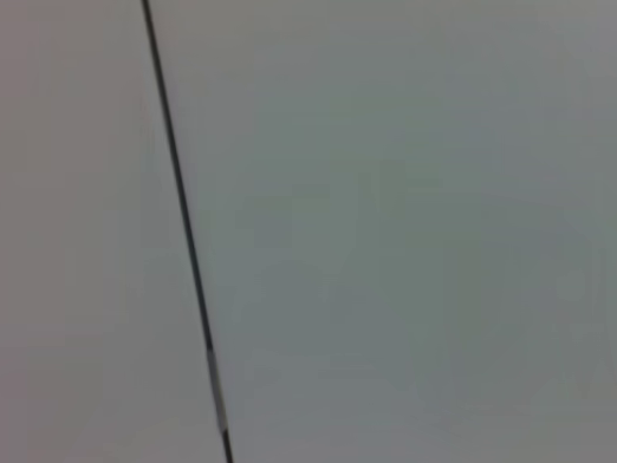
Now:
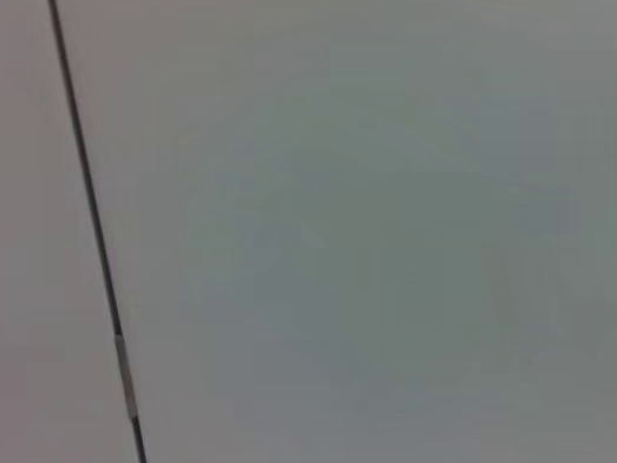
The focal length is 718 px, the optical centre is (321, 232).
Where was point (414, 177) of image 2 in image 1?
[500, 197]
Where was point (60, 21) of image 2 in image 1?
[159, 50]
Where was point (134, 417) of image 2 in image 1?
[224, 430]
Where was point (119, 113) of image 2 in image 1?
[213, 137]
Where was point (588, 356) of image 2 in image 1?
out of view
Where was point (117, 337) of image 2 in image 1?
[209, 352]
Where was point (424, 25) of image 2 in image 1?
[511, 46]
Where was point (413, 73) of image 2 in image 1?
[499, 94]
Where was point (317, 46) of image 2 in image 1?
[404, 69]
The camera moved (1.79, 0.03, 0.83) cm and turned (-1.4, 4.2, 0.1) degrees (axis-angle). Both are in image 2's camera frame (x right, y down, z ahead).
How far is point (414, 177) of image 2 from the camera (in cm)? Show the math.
In image 1: (500, 197)
Lens distortion: small
With the camera's turn undone = (500, 197) rotated by (1.4, -4.2, -0.1) degrees = (445, 180)
Disparity in x = 445 - 414 = 31 px
Pixels from centre = 445 - 321 = 124 px
Depth = (focal length · move right - pixels from centre · move ahead) / disparity = (718 · 1.79 - 124 · 0.83) / 31 = (1285.22 - 102.92) / 31 = 1182.3 / 31 = 38.1 cm
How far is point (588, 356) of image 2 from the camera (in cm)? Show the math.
In image 1: out of view, so can't triangulate
Depth by eye ≈ 39.8 cm
